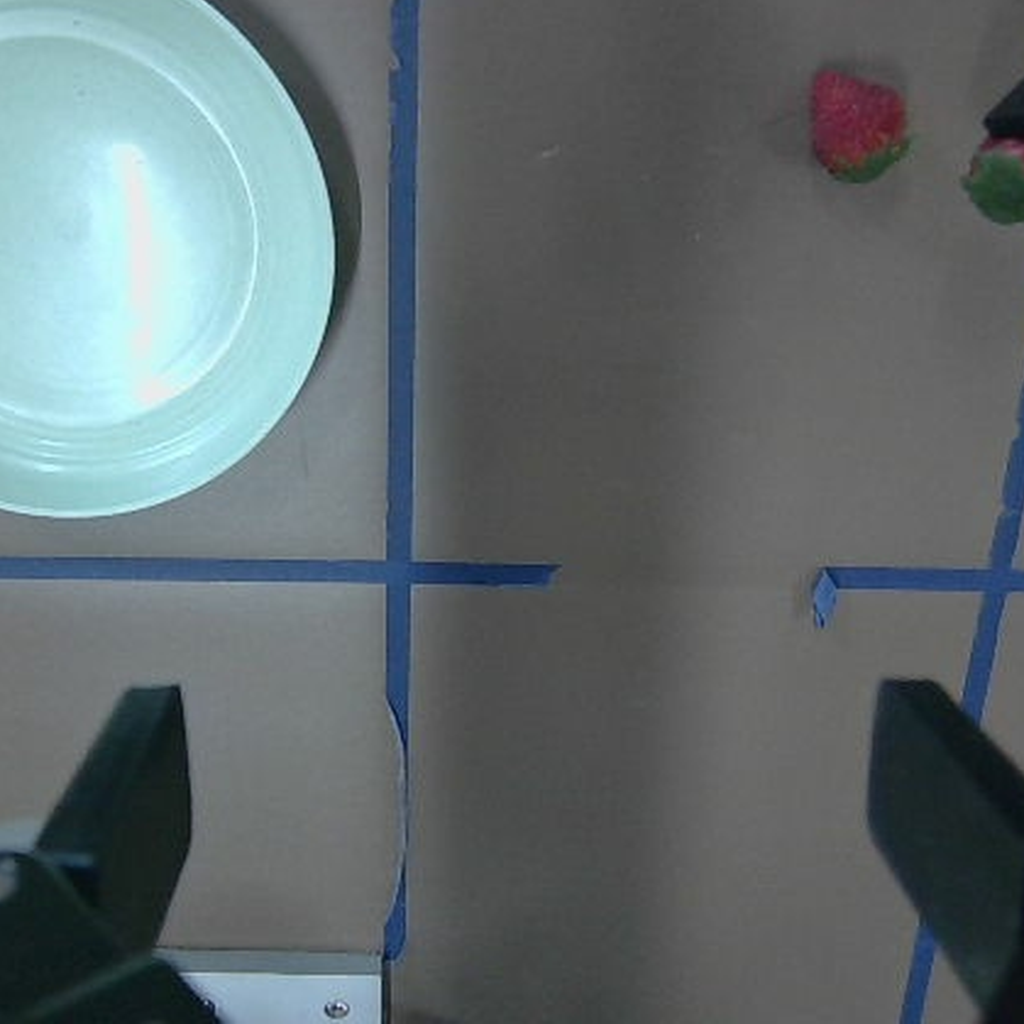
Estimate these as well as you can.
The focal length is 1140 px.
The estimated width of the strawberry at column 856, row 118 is 3 cm.
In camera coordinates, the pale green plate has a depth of 41 cm.
